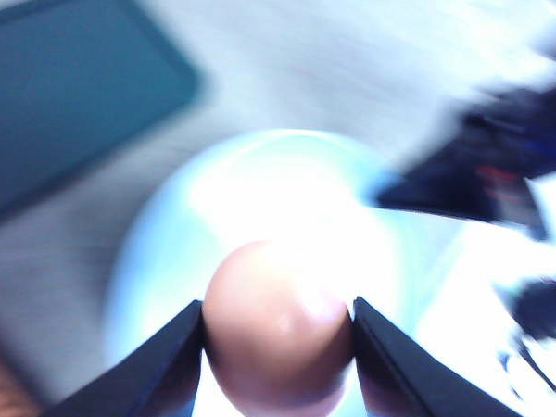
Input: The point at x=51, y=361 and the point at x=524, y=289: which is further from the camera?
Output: The point at x=524, y=289
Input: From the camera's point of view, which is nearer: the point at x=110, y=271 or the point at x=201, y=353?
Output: The point at x=201, y=353
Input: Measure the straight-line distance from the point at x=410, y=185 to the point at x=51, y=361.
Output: Around 0.272 meters
